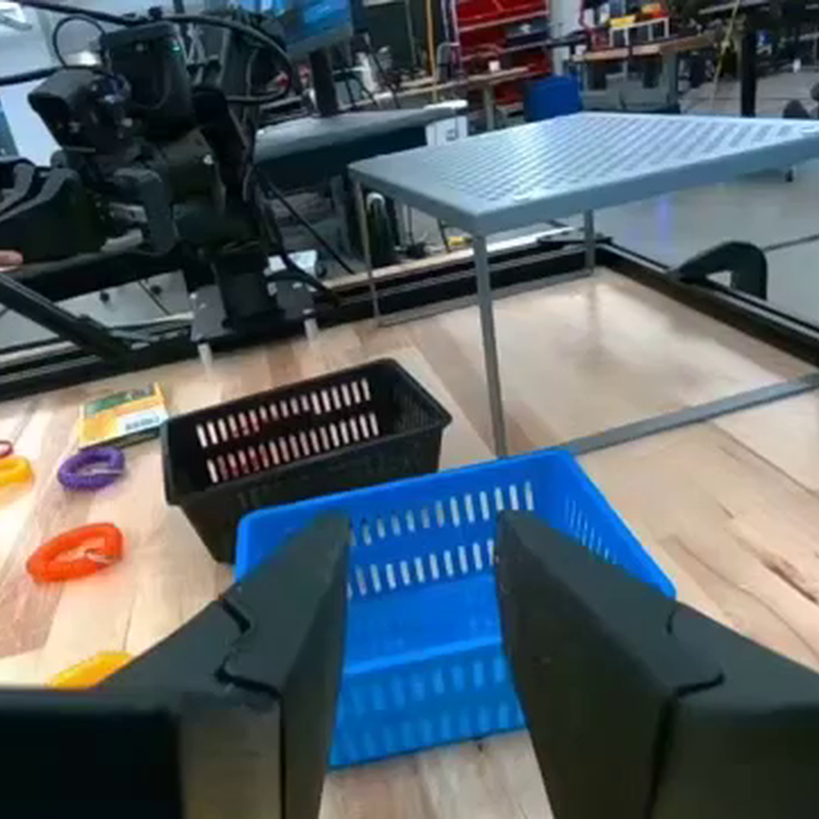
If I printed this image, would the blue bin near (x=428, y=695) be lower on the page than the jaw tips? yes
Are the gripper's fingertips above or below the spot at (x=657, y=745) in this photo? above
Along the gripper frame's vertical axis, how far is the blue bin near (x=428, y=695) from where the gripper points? down: 0.123 m
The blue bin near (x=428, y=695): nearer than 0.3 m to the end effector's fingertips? yes
